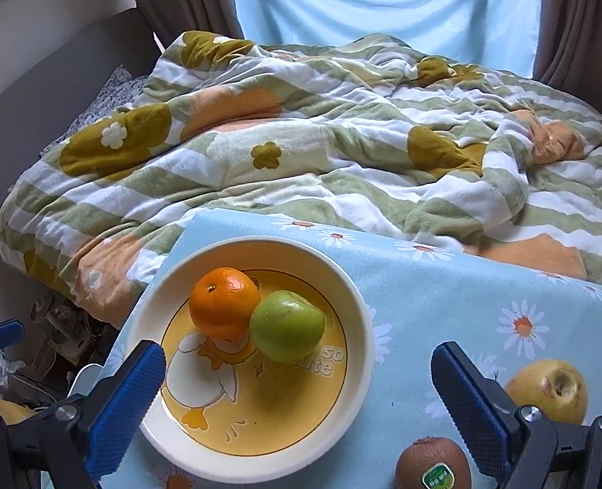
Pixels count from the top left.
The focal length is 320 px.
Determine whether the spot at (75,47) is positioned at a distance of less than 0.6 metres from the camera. No.
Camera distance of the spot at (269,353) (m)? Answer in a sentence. The camera sees the spot at (269,353) at a depth of 0.211 metres.
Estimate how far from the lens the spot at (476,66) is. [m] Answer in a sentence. The distance from the camera to the spot at (476,66) is 0.839 metres.
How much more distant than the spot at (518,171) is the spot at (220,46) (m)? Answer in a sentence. The depth of the spot at (220,46) minus the depth of the spot at (518,171) comes out to 0.274 metres.
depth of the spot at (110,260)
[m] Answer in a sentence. From where the picture was taken, the spot at (110,260) is about 0.597 metres away.
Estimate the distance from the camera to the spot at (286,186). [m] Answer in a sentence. From the viewpoint of this photo, the spot at (286,186) is 0.628 metres away.
